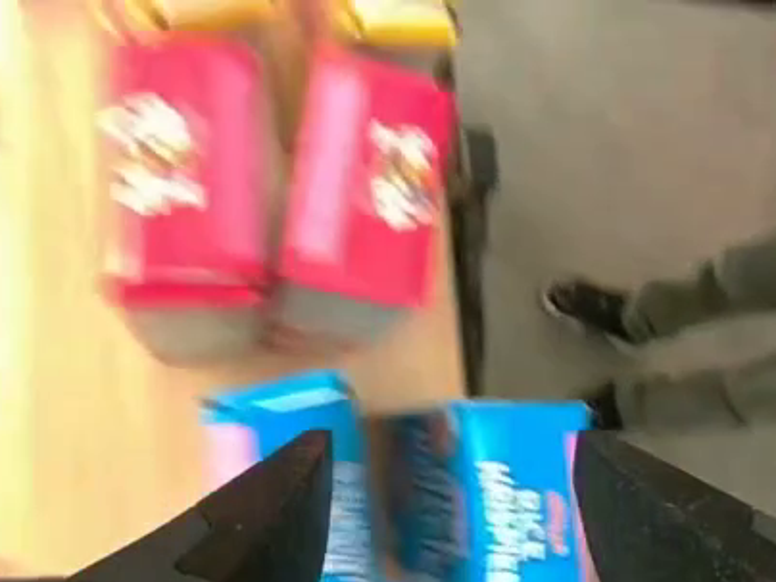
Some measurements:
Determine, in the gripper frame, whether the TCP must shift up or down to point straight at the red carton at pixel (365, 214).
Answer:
up
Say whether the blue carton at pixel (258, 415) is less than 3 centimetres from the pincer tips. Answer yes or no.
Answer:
no
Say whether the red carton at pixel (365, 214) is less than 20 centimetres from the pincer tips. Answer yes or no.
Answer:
yes
